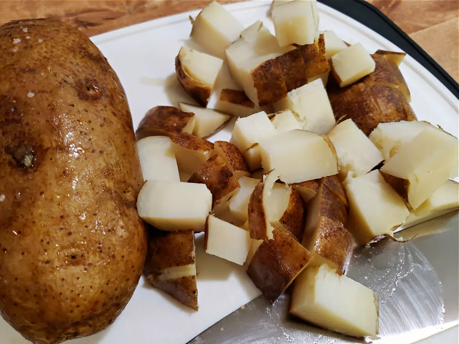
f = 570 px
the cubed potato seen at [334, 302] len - 0.034 metres
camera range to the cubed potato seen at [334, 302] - 0.209 metres
